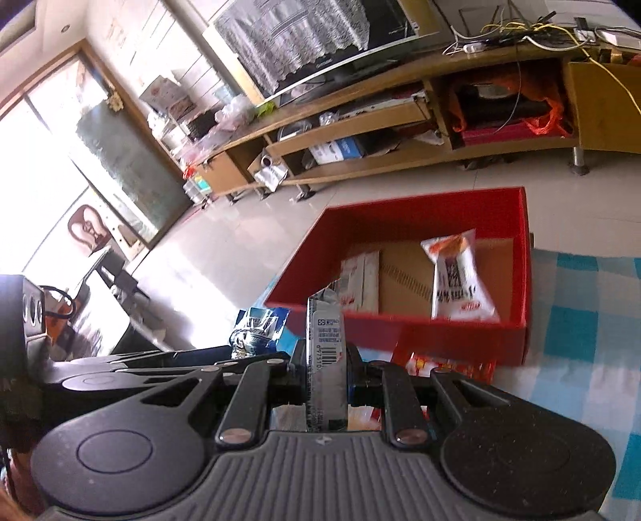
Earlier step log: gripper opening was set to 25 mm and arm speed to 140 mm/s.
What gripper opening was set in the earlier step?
The gripper opening was set to 25 mm.
From where this photo was taken, how far away is the spot at <224, 206>?
1.958 metres
What's the depth of the spot at <71, 257> in this frame?
2.705 metres
How far does the camera sit from the spot at <569, 282>?
0.238 metres
Of the two, the spot at <267, 247> and the spot seen at <325, 353>, which one is farther back?
the spot at <267, 247>
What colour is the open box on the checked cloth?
Red
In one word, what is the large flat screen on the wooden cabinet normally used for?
Viewing
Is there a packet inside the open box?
Yes, there is.
